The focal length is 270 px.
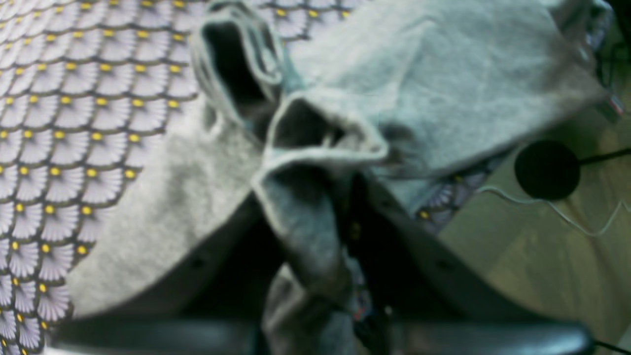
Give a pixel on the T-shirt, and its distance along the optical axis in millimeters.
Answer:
(443, 74), 187 millimeters

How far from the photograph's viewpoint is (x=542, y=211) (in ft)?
2.997

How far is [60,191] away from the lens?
0.640 ft

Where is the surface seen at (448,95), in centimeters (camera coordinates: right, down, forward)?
(9.0, -6.0, 18.7)

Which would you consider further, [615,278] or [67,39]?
[615,278]

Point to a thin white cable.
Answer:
(569, 220)

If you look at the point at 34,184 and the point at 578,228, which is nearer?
the point at 34,184

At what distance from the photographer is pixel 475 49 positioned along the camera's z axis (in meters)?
0.192

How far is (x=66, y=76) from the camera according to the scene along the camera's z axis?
8.16 inches

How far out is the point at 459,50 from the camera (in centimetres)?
18.9

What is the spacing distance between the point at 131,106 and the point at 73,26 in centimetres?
8.8

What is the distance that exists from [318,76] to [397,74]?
0.054 metres

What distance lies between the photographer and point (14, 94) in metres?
0.204

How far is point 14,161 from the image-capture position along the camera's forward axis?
19.8 cm

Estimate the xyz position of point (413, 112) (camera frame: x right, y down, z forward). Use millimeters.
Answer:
(62, -45, 177)

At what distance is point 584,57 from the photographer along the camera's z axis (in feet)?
0.662

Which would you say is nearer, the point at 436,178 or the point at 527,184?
the point at 436,178

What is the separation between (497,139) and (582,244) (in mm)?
1081

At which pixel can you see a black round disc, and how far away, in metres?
(547, 170), 0.931 metres

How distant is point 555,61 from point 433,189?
139 mm
